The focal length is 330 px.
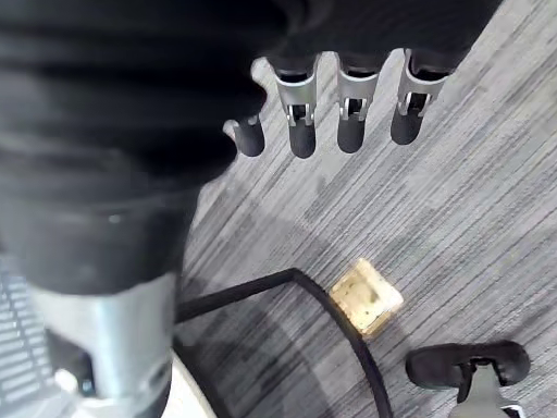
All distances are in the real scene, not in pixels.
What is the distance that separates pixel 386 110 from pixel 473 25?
0.52m

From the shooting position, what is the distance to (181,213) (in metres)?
0.07

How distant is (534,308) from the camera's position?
0.46 metres

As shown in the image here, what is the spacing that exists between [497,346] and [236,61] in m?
0.59

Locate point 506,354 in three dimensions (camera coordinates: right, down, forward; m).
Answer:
(0.340, 0.217, 0.473)

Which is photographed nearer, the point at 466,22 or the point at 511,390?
the point at 466,22

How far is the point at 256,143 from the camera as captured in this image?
7.05 inches

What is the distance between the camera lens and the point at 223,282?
0.73m

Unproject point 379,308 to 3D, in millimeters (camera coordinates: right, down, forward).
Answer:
(176, 173, 564)

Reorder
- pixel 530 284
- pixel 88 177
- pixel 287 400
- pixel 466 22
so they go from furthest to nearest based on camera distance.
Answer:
pixel 287 400 → pixel 530 284 → pixel 466 22 → pixel 88 177

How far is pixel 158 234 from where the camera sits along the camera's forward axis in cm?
6.7

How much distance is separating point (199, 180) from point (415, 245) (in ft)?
1.76

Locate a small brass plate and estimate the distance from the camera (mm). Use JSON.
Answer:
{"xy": [367, 297], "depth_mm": 574}

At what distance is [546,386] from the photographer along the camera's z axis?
0.45 meters

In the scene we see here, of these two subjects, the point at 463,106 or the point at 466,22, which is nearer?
the point at 466,22

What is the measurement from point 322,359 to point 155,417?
22.07 inches

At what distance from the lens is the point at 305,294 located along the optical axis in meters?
0.63

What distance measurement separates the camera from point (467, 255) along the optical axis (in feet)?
1.65
